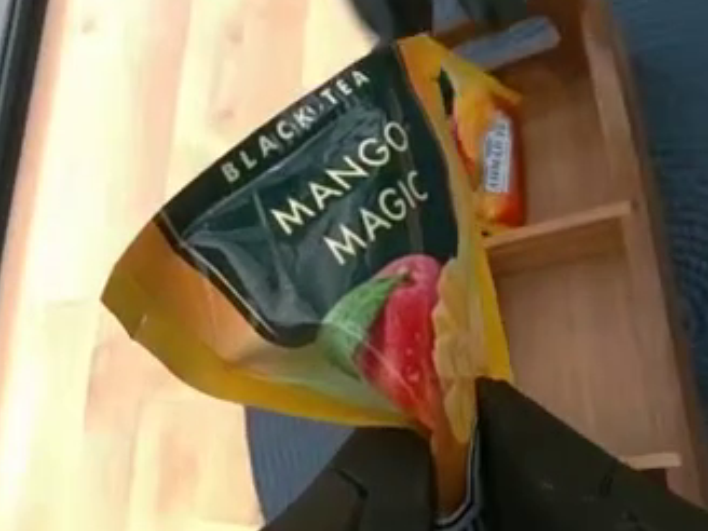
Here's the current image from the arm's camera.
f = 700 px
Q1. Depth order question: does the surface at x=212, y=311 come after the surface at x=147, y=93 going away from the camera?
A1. No

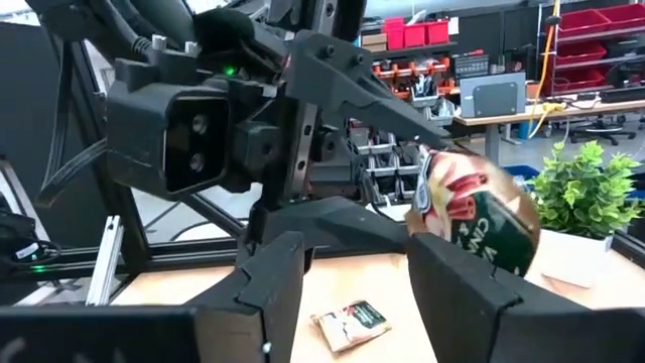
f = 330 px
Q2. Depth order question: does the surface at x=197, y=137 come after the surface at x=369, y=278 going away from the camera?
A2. No

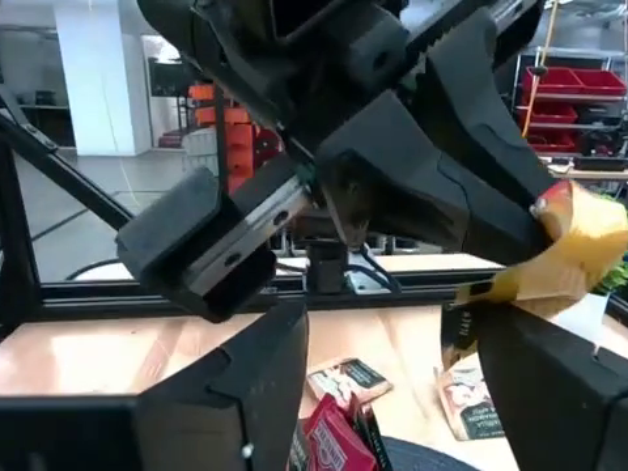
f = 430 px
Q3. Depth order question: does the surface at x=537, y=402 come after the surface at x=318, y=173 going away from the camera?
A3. No

